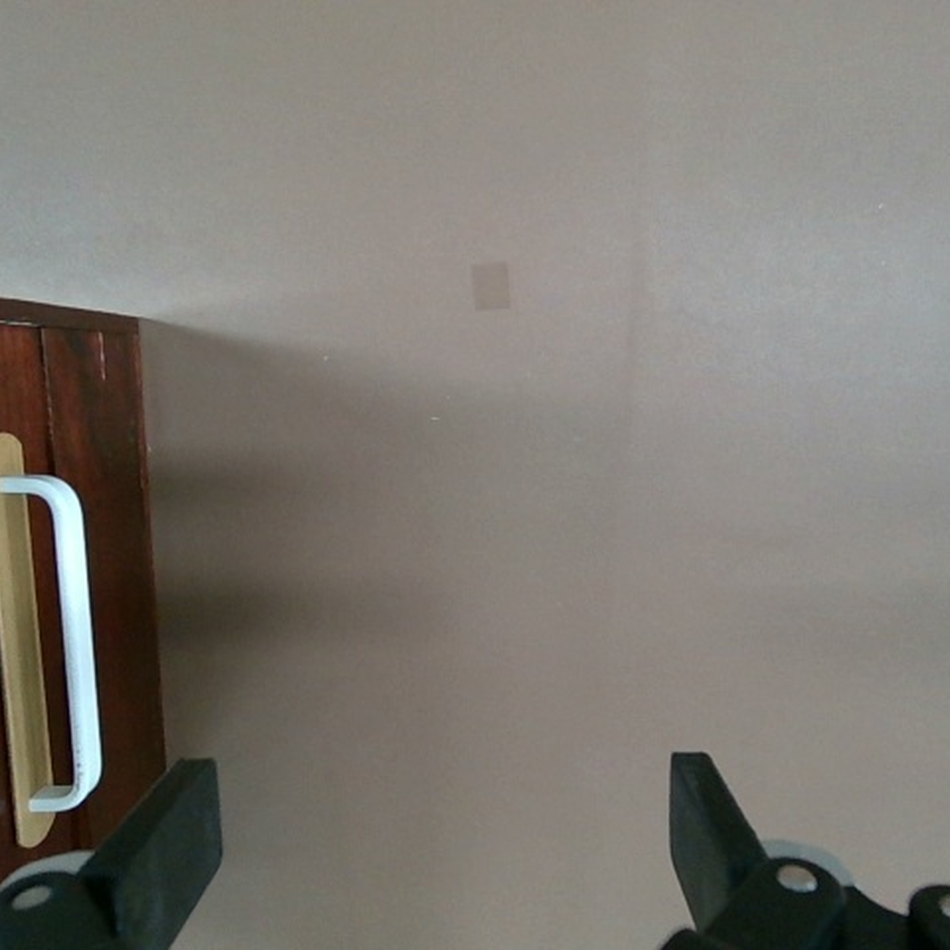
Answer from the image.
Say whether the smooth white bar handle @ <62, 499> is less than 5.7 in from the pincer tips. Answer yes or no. no
